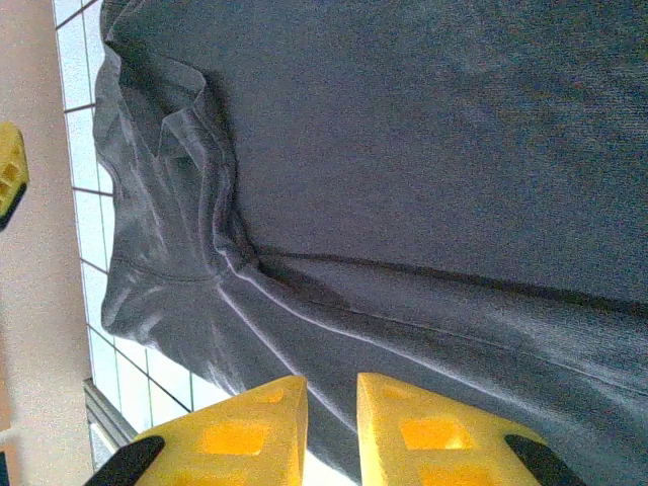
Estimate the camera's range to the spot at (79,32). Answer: approx. 45.0 cm
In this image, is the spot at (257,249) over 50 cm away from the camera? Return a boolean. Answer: false
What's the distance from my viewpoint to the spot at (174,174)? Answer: approx. 32.4 cm
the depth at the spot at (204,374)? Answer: approx. 34.7 cm
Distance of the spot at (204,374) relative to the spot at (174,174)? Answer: approx. 17.2 cm
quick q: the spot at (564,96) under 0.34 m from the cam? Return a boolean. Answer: true
